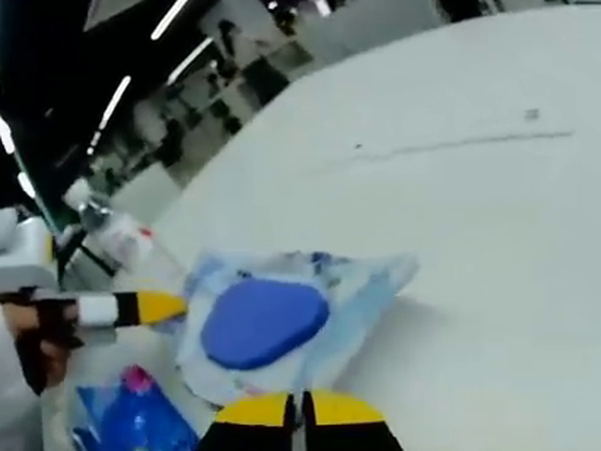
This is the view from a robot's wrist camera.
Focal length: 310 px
The estimated depth of the blue pouch @ x=132, y=437 from the camera is 16.2 cm.
The estimated depth of pixel x=327, y=400 from the camera is 8.8 cm.
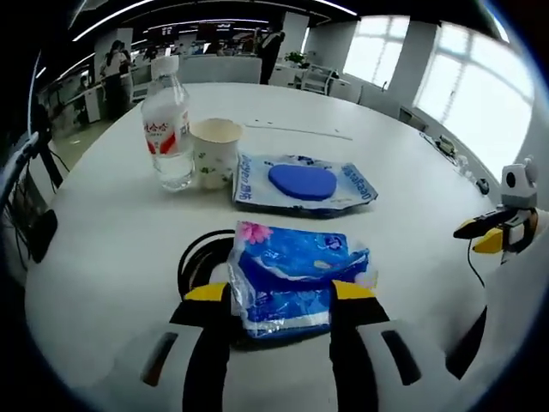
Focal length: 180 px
The estimated depth of the paper cup @ x=214, y=153 from the camera is 18.5 cm.
The estimated depth of pixel x=349, y=92 from the camera is 270.4 cm.
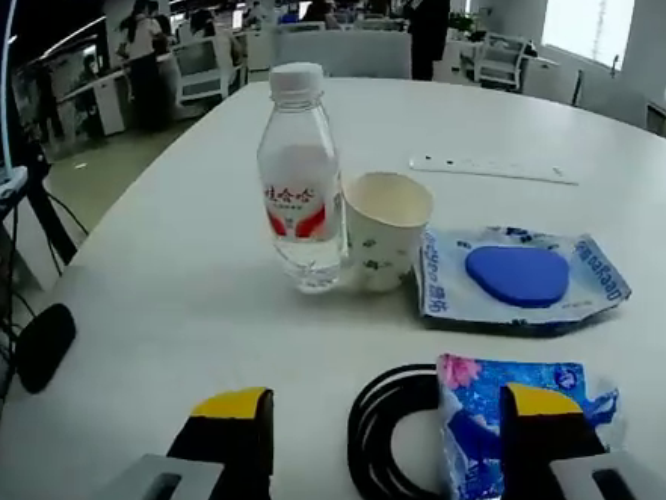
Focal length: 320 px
The estimated depth of pixel x=272, y=251 from the camera is 30.9 cm.
The estimated depth of the broad white table @ x=621, y=195 from the camera is 37.1 cm.
